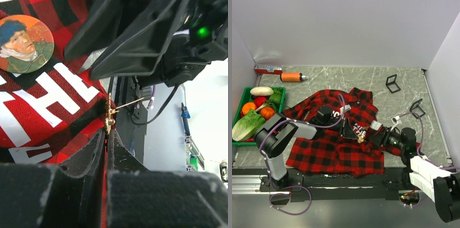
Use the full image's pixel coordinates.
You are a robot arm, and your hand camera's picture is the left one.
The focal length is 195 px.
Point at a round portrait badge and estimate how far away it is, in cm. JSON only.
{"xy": [21, 43], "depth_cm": 13.2}
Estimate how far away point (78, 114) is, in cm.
14.8
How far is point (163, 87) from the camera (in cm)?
66.1
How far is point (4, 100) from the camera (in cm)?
12.2
